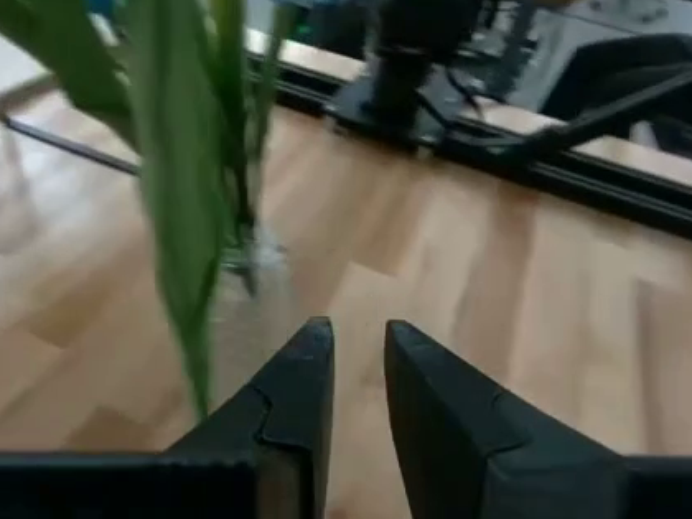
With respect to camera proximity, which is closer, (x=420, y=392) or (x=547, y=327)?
(x=420, y=392)

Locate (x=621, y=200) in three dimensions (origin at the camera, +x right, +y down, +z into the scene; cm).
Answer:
(27.2, -5.9, 54.0)

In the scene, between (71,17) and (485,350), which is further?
(485,350)

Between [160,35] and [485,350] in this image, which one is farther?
[485,350]

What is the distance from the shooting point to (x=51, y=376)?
1.020 ft

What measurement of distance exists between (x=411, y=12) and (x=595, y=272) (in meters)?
0.285

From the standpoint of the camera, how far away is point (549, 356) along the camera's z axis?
1.280 ft

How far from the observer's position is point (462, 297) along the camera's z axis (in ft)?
1.383

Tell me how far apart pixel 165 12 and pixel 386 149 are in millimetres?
495

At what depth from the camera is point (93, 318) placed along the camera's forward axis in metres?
0.347

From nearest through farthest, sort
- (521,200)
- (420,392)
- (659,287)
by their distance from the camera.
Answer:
1. (420,392)
2. (659,287)
3. (521,200)

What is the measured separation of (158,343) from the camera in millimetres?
342

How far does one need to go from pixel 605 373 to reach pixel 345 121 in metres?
0.346

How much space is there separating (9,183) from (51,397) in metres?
0.225

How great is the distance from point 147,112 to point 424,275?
0.350m

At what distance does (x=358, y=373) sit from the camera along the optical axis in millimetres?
352

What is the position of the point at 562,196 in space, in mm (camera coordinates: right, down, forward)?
(220, -64, 555)

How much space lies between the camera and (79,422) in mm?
292

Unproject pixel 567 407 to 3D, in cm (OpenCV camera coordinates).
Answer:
(14.5, 9.7, 35.9)

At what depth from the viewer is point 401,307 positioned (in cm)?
40.3

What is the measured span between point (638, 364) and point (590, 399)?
0.196ft

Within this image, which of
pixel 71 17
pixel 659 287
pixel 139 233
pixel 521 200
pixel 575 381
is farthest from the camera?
pixel 521 200

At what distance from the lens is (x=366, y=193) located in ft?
1.660
